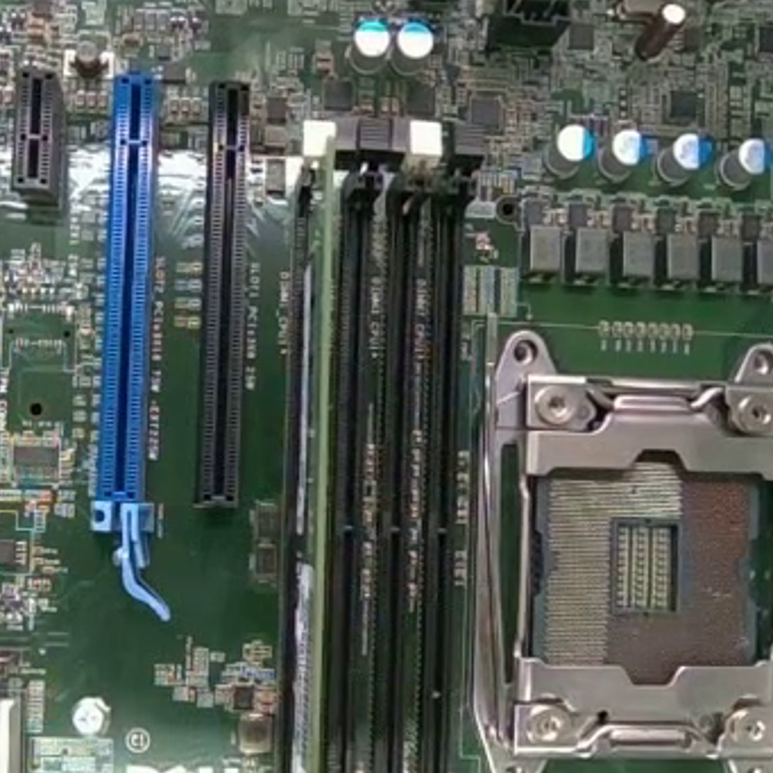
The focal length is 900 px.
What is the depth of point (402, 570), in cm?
19.6
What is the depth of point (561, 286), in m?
0.20
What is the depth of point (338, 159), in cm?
18.6
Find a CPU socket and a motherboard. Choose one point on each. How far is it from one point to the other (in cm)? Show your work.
CPU socket: pixel (647, 581), depth ≈ 19.9 cm
Motherboard: pixel (157, 384), depth ≈ 19.5 cm
Difference in the image plane ≈ 11.7 cm
Depth difference = 19.9 - 19.5 = 0.4 cm
Total distance = sqrt(difference in the image plane^2 + depth difference^2) = sqrt(11.7^2 + 0.4^2) = 11.7 cm
